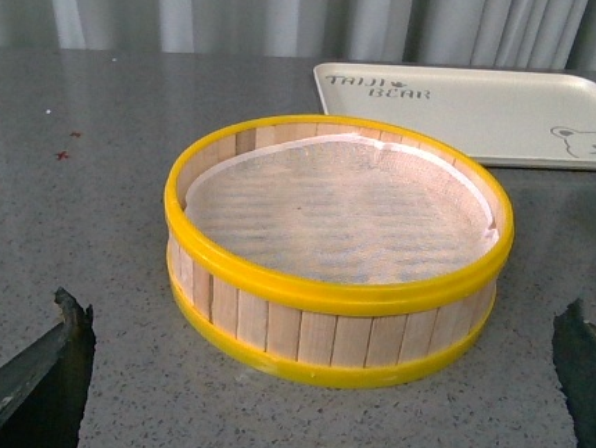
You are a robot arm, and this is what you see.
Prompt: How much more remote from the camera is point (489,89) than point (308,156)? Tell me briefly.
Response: How much farther point (489,89) is than point (308,156) from the camera: 307 millimetres.

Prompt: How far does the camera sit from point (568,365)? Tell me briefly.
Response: Point (568,365) sits 97 millimetres from the camera.

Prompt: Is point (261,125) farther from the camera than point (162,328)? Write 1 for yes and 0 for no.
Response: 1

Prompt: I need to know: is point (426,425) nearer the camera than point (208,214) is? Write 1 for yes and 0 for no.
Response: 1

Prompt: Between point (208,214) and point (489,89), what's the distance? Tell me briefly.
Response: Measured in 3D, the distance from point (208,214) to point (489,89) is 526 millimetres.

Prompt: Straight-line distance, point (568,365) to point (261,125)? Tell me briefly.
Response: The distance of point (568,365) from point (261,125) is about 354 millimetres.

